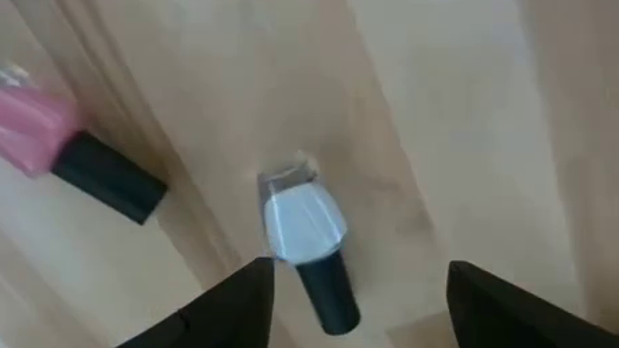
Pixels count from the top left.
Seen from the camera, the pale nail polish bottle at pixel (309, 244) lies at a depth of 13.3 centimetres.
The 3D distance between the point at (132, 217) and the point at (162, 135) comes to 2.8 centimetres.
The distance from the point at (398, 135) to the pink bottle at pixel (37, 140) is 10.6 centimetres.
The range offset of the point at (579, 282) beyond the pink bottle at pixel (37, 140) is 3.2 centimetres.
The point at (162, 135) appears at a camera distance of 14.0 centimetres.
